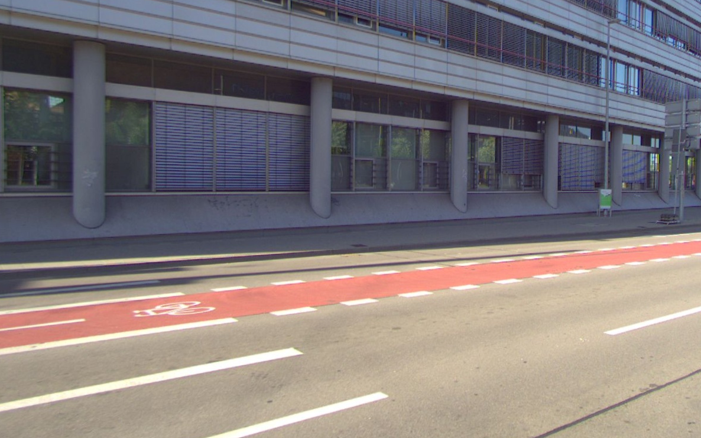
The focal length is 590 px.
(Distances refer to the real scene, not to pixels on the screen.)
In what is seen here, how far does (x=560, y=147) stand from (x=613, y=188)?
4.92 m

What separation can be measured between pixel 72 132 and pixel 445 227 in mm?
10349

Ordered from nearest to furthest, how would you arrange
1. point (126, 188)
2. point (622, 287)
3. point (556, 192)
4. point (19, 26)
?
point (622, 287), point (19, 26), point (126, 188), point (556, 192)

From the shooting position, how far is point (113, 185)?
14.7 meters

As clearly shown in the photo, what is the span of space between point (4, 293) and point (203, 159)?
23.8ft

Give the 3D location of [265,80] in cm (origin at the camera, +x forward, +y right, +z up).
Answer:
(1674, -234, 376)

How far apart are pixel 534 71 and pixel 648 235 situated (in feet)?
25.5

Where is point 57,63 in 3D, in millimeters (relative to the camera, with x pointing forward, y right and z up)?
(13851, -6415, 3344)

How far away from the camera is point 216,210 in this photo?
15484 millimetres

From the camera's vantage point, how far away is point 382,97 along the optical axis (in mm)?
19265

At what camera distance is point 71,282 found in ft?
32.7

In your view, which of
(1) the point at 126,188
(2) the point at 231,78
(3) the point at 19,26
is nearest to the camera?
(3) the point at 19,26

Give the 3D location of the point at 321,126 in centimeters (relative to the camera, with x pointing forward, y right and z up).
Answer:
(1689, -80, 256)

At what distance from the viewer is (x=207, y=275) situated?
10.4 m

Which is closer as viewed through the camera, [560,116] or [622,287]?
[622,287]

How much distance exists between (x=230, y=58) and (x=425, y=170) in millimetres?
8334

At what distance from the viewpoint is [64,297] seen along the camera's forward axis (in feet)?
27.9

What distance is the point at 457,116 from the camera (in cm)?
2048

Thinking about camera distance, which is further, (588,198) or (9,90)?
(588,198)

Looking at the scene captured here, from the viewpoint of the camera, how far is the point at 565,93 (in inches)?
924

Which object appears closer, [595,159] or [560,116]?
[560,116]

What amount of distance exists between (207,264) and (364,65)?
26.1 feet

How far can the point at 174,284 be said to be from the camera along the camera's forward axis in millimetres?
9536
